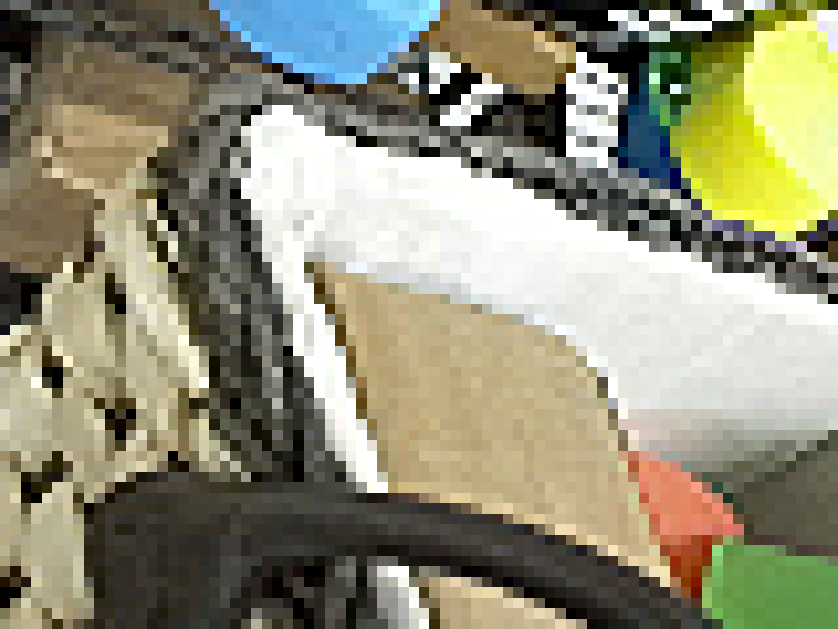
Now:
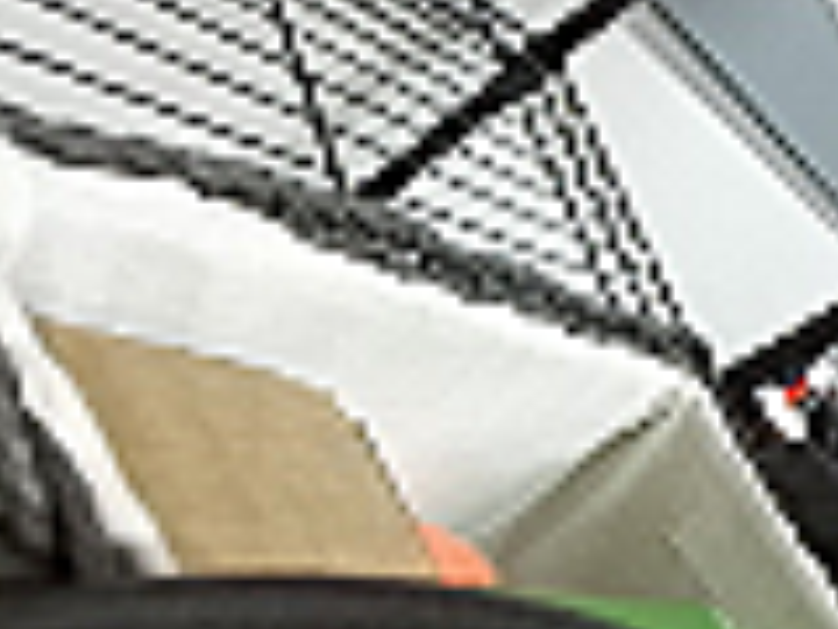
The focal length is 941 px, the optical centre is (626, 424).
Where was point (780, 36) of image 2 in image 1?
out of view
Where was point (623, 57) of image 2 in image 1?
out of view
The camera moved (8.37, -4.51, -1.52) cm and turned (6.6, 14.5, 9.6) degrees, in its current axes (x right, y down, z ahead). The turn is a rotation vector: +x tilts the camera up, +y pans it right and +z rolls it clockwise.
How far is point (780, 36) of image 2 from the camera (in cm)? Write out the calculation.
In image 1: out of view, so can't triangulate
Depth ~ 87.7 cm
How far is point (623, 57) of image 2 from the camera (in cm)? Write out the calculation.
In image 1: out of view, so can't triangulate
Depth ~ 91.5 cm
